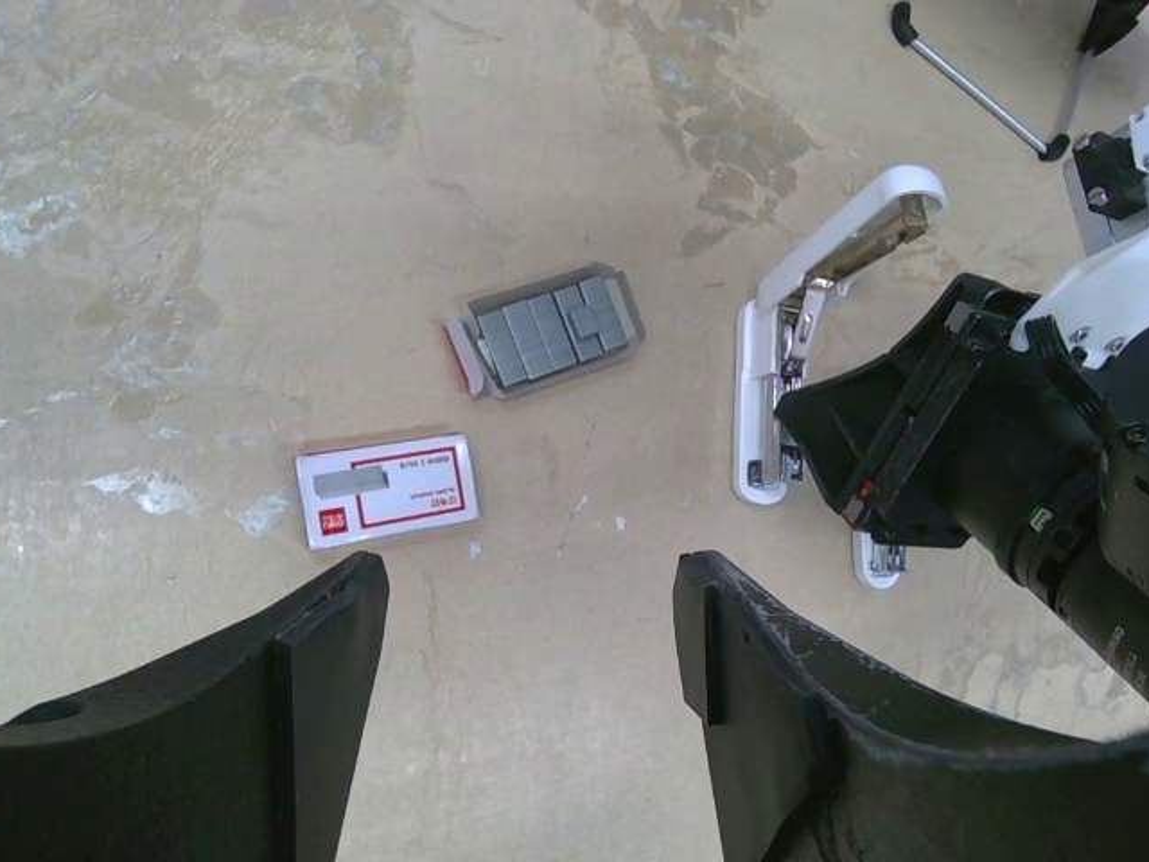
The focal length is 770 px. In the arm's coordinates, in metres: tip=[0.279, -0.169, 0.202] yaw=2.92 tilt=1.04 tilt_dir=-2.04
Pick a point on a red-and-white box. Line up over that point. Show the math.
Red-and-white box: pixel (386, 489)
Spot straight below the gripper: (382, 565)
Offset right in the picture ≈ -0.003 m
Offset up in the picture ≈ 0.030 m
Picture right, in the arm's axes = (cos(yaw), sin(yaw)) = (cos(2.92), sin(2.92)) = (-0.976, 0.220)
Picture up, in the arm's axes = (-sin(yaw), cos(yaw)) = (-0.220, -0.976)
Move = offset right × picture right + offset up × picture up = -0.003 × (-0.976, 0.220) + 0.030 × (-0.220, -0.976) = (-0.004, -0.030) m
Goal = tip + move = (0.279, -0.169) + (-0.004, -0.030) = (0.275, -0.199) m
Distance to move = √((-0.004)² + (-0.030)²) = 0.030 m
Lined up before moving (within 0.02 m)? 0.030 ≥ 0.02, so no
